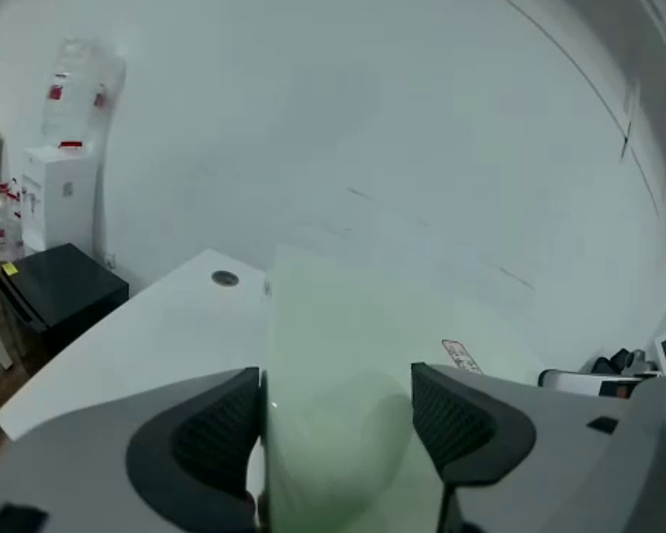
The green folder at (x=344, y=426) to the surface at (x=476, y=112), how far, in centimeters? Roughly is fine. 94 centimeters
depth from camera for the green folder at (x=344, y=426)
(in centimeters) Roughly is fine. 8 centimeters
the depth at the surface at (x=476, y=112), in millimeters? 596 millimeters
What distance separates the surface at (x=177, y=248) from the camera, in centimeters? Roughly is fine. 80 centimeters
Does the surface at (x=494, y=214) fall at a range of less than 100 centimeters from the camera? Yes
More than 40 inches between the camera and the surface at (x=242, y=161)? No
